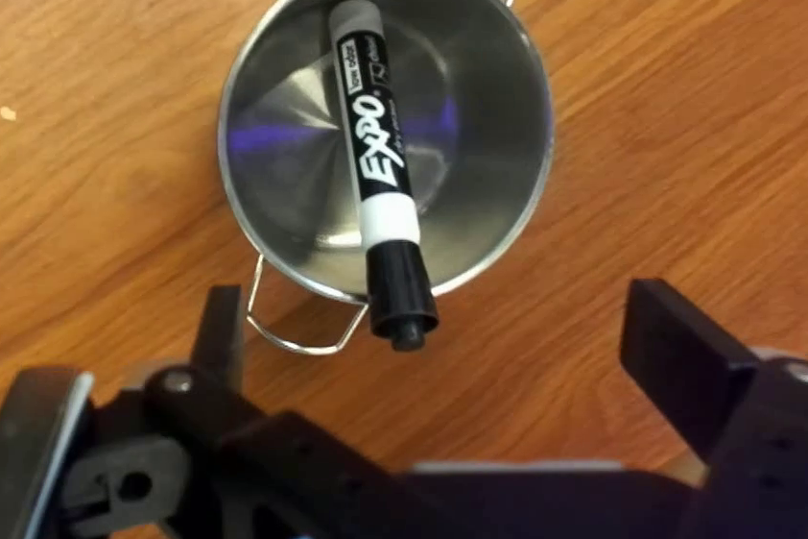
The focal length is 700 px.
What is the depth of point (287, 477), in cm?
8.4
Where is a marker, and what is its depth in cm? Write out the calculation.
Pixel: (396, 276)
Edge pixels: (352, 180), (407, 170)
Apparent size = sqrt((407 - 352)^2 + (180 - 170)^2) = 56 px
Actual size: about 1.6 cm
Distance = focal length * actual size / apparent size = 700 * 1.6 / 56 = 20.0 cm
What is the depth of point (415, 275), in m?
0.183
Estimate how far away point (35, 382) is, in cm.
10.6
